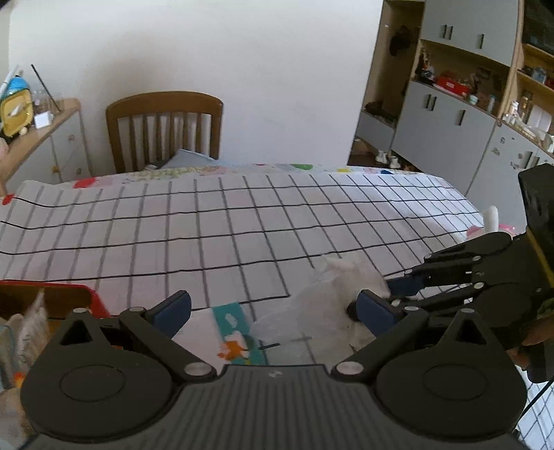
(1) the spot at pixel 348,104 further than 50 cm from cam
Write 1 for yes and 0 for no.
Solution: 1
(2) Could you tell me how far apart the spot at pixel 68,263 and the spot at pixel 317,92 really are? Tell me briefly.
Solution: Straight line: 113.8 cm.
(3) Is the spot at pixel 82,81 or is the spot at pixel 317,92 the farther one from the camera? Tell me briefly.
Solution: The spot at pixel 317,92, by depth.
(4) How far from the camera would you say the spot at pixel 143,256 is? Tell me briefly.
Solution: Around 25.6 cm.
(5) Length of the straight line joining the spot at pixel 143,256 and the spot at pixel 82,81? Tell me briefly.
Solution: Close to 92.5 cm.
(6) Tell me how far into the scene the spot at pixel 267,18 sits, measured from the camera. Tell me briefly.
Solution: Somewhere near 75.9 cm.
